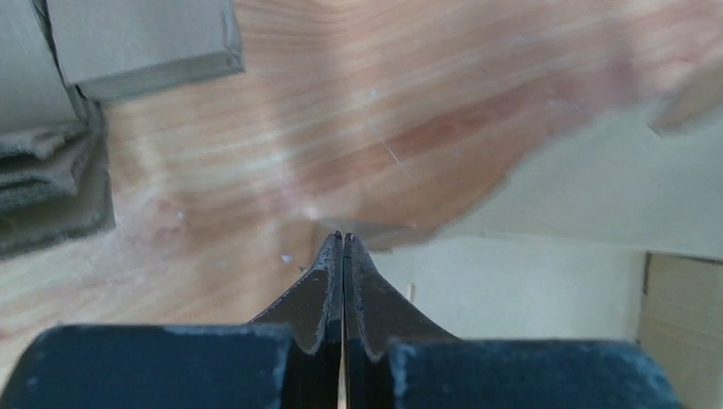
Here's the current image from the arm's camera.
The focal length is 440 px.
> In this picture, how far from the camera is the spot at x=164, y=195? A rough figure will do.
18 centimetres
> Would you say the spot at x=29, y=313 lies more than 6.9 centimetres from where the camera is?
yes
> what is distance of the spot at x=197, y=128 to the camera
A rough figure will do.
19 centimetres
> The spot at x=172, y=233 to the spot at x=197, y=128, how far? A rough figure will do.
5 centimetres
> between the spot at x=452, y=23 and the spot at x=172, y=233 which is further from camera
the spot at x=452, y=23
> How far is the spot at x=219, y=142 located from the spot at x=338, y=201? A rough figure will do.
6 centimetres
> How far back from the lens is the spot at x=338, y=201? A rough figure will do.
21 centimetres
